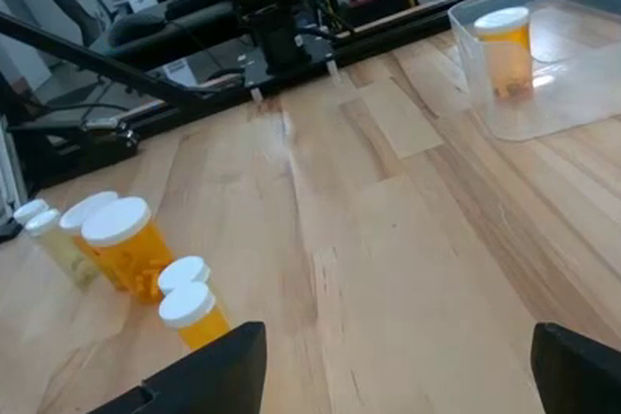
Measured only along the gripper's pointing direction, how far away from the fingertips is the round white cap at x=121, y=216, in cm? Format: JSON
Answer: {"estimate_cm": 22.1}
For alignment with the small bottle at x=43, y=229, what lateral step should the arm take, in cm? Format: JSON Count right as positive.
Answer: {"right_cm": -25.9}
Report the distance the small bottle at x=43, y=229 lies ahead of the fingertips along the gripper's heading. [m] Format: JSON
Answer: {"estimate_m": 0.274}
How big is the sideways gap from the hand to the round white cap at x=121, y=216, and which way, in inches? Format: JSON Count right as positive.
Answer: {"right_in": -6.7}
